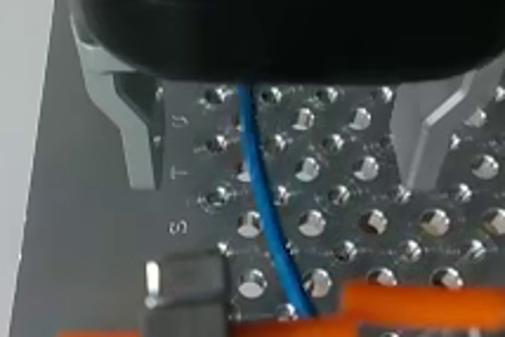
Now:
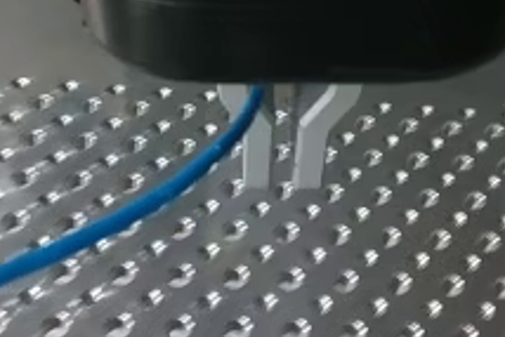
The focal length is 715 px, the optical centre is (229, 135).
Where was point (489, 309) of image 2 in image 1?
out of view
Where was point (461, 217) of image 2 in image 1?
out of view
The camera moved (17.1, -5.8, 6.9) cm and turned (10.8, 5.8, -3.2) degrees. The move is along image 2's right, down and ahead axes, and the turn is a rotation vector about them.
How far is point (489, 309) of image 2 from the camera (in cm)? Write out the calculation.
Match in image 1: out of view, so can't triangulate
Estimated depth ≈ 26.0 cm
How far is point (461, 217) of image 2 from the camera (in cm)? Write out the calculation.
Match in image 1: out of view, so can't triangulate
Estimated depth ≈ 28.4 cm
